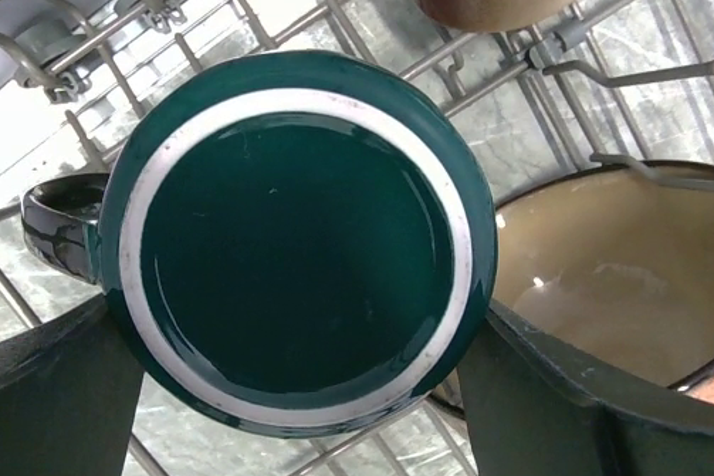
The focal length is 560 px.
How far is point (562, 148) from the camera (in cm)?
25.7
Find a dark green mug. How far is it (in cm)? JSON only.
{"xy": [303, 240], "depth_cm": 11.8}
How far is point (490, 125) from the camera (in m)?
0.25
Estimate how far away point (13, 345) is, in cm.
9.6
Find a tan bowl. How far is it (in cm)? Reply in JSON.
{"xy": [628, 274], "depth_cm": 24.3}
